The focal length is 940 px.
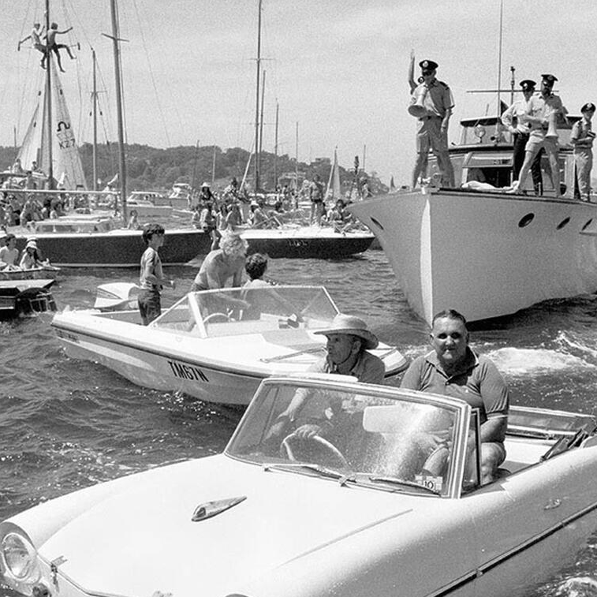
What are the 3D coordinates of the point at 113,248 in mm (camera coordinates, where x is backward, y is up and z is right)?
(-28366, 1491, -5551)

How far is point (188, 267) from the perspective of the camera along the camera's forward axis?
29.8 m

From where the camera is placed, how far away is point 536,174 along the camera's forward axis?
18.7m

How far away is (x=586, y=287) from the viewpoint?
2134cm

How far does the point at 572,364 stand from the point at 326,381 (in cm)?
880

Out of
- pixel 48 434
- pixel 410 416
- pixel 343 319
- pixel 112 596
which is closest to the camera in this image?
pixel 112 596

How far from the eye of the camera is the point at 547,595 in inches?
202

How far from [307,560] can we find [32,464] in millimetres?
5211

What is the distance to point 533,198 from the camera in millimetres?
17184

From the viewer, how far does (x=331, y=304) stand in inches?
421

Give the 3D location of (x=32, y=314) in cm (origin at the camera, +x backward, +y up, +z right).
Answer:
(-1775, -30, -501)

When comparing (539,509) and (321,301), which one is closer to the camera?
(539,509)

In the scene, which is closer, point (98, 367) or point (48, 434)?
point (48, 434)

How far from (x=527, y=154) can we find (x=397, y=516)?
1471 centimetres

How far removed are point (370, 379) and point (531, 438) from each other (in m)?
1.61

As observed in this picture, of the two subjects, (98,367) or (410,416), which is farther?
(98,367)

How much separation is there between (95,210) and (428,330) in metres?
25.2

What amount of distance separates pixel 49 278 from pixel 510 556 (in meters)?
16.0

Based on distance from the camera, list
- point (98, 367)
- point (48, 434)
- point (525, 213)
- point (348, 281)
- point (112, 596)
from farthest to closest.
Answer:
point (348, 281), point (525, 213), point (98, 367), point (48, 434), point (112, 596)

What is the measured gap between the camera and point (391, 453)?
4.79m

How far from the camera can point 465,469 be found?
4703mm

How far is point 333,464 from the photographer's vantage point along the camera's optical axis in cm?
486

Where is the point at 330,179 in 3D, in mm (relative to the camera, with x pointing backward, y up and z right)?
(-62000, 7814, 2126)
